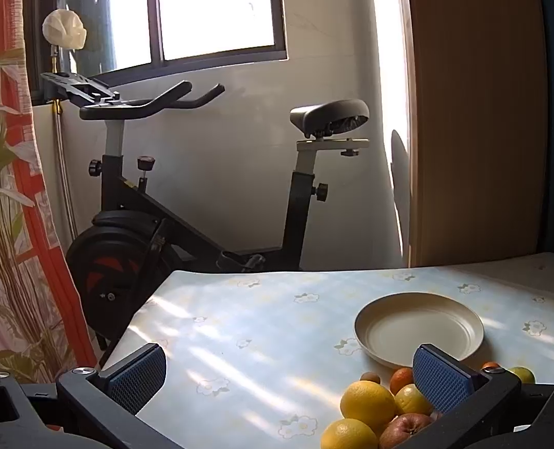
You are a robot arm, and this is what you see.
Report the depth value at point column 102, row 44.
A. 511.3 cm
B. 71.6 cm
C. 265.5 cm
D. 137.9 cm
D
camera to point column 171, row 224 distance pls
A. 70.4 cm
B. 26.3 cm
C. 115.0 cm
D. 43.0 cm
C
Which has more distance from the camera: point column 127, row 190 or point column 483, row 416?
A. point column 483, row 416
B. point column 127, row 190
B
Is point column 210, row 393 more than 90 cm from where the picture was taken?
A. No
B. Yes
A
